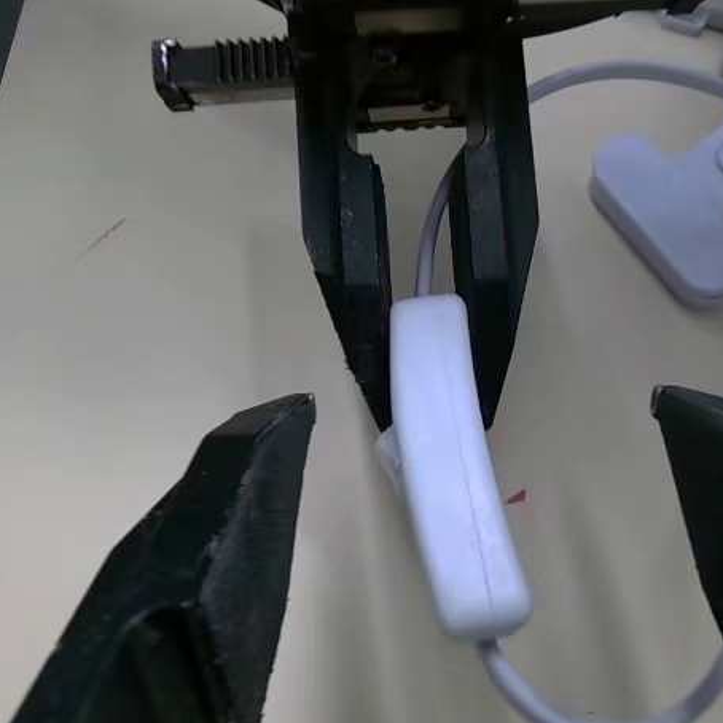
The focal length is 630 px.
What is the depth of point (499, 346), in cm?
11.9
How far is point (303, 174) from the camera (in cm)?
11.5
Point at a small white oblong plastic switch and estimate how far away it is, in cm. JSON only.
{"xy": [451, 494], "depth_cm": 8.9}
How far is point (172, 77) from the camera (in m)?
0.131
